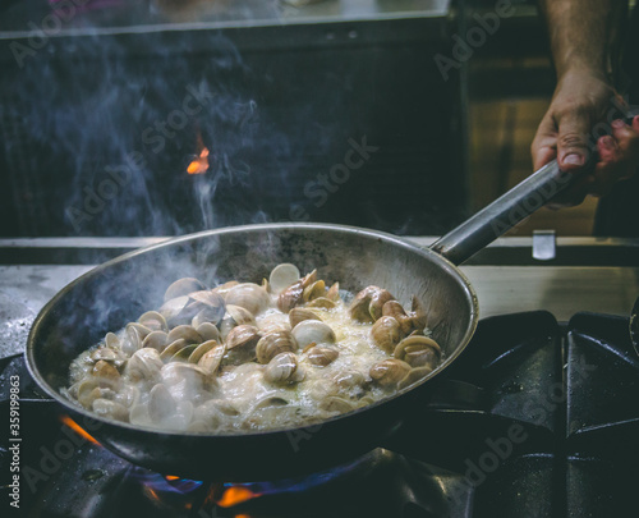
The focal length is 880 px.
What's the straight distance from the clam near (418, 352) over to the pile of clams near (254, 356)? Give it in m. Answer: 0.116
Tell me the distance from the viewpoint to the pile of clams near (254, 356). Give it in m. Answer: 0.624
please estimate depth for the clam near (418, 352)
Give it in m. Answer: 0.596
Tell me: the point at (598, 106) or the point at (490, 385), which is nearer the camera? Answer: point at (490, 385)
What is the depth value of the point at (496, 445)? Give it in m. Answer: 0.554
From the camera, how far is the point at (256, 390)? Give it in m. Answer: 0.589
